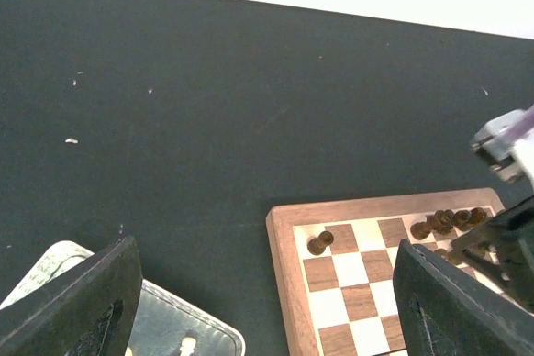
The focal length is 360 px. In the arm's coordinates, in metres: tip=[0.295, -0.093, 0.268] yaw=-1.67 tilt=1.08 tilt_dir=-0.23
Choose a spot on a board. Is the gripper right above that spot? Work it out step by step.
Board: pixel (339, 309)
Spot straight below the gripper: (200, 345)
Offset right in the image ≈ 0.121 m
Offset up in the image ≈ 0.032 m
Image right, in the arm's axes = (cos(yaw), sin(yaw)) = (cos(-1.67), sin(-1.67)) = (-0.099, -0.995)
Image up, in the arm's axes = (-sin(yaw), cos(yaw)) = (0.995, -0.099)
Move = offset right · image right + offset up · image up = 0.121 · (-0.099, -0.995) + 0.032 · (0.995, -0.099) = (0.020, -0.124) m
Target = tip + move = (0.295, -0.093) + (0.020, -0.124) = (0.315, -0.217) m
Distance to move = √(0.020² + (-0.124)²) = 0.126 m
Lined up (within 0.02 m)? 0.126 ≥ 0.02, so no
